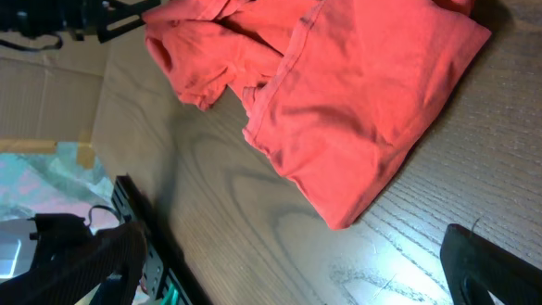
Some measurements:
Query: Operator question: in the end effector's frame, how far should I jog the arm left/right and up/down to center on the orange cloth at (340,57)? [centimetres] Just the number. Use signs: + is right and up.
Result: [3.7, 2.7]
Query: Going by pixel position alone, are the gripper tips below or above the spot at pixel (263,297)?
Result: above
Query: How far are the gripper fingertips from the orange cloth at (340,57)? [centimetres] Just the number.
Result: 18.6
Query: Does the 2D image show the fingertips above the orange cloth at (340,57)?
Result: no
